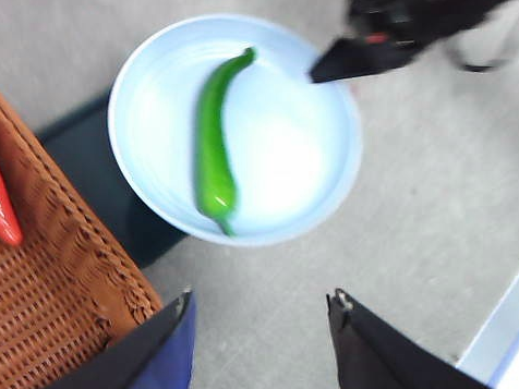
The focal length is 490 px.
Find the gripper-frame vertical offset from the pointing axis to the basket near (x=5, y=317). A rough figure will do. Move the gripper 14cm down.
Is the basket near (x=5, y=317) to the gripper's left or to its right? My answer: left.
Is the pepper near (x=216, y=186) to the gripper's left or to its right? My answer: left.
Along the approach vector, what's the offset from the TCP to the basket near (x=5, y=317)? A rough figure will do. 22cm from the fingertips.
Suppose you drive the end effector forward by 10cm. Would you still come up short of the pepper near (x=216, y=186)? Yes
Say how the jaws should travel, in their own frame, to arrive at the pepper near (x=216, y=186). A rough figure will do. Shift 4cm left, 5cm down and 26cm forward.
